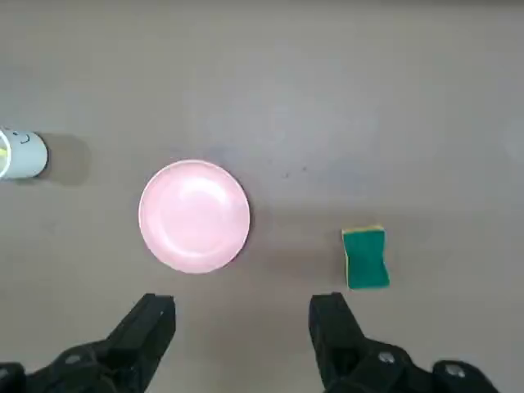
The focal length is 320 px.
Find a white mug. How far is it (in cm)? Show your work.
Location: (20, 152)
Opposite edges: (24, 131), (24, 178)
Apparent span = 178 − 131 = 47 px
Actual span ≈ 8.4 cm
Depth = focal length × actual span / apparent span = 320 × 8.4 / 47 = 57.2 cm
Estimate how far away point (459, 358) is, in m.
0.556
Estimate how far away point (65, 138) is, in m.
0.584
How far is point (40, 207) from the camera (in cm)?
60.5
